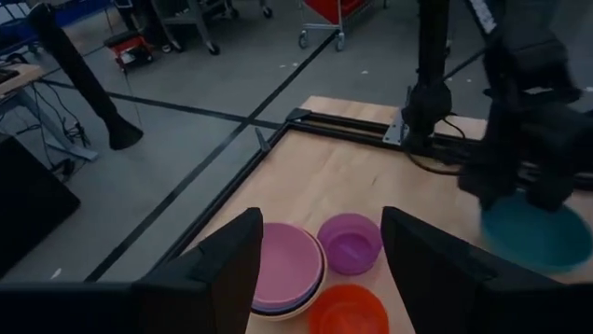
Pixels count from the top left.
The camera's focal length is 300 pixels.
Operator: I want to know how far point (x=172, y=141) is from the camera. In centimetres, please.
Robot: Somewhere near 238.2 cm.
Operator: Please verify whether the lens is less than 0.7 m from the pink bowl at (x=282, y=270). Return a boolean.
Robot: True
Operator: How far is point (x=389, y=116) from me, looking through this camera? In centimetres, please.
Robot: That's 84.6 cm.
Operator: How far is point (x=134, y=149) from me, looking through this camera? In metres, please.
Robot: It's about 2.389 m away.
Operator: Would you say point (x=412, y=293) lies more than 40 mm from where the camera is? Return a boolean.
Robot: True
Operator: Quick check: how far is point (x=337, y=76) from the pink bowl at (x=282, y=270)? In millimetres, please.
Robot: I'd say 2420 mm.
